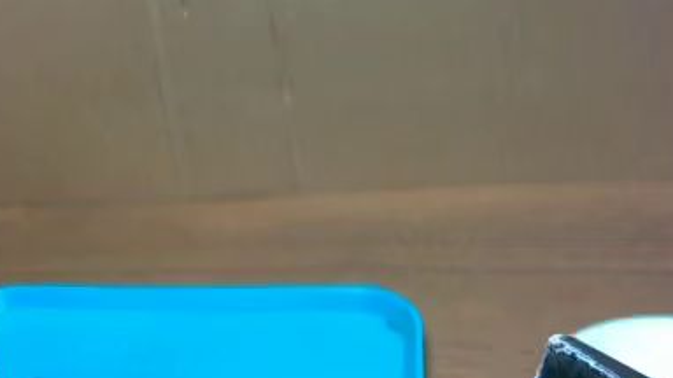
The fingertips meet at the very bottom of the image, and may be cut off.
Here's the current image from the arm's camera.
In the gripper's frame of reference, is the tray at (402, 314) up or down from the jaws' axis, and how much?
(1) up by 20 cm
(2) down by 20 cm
2

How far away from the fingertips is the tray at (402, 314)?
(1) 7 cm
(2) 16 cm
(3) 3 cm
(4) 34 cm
4

